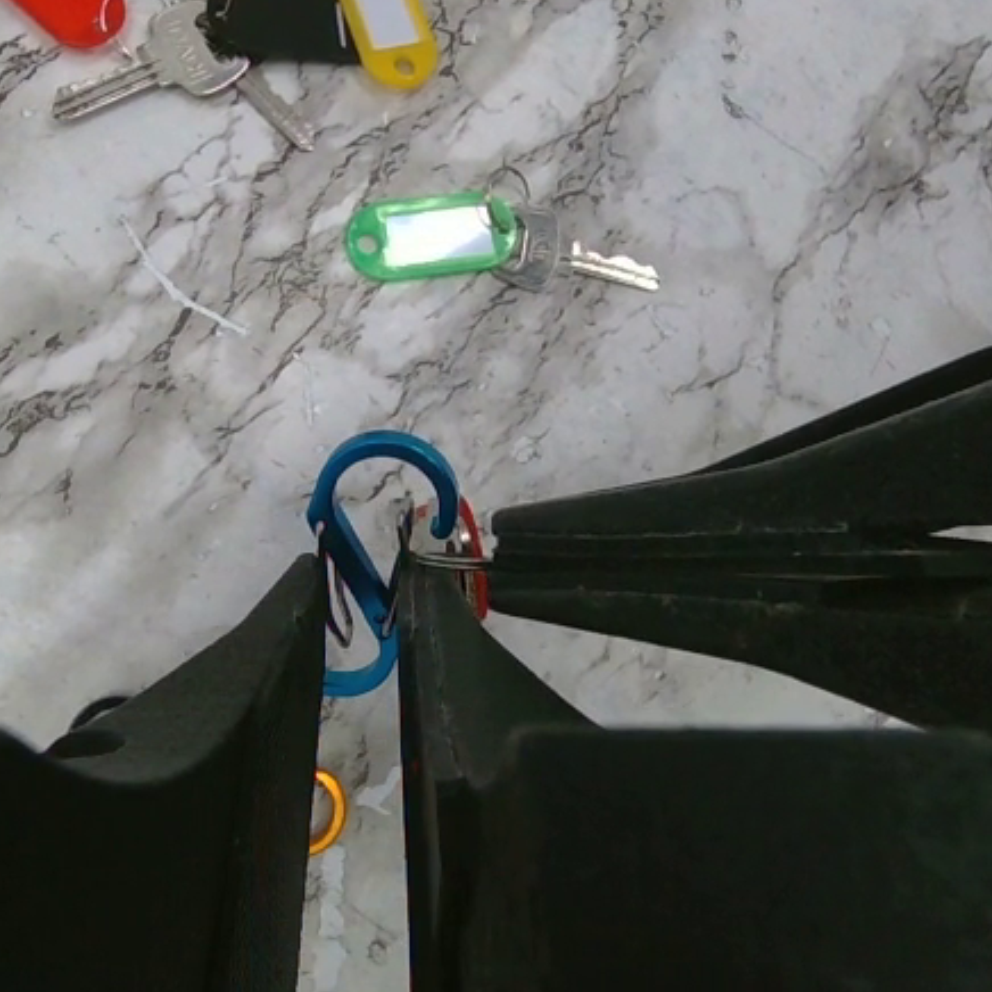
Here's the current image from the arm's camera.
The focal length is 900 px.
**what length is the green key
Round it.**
Around 5cm long.

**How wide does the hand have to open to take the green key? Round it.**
Roughly 2cm.

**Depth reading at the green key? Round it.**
It's about 25cm away.

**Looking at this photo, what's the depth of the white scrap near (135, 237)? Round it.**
Its depth is about 23cm.

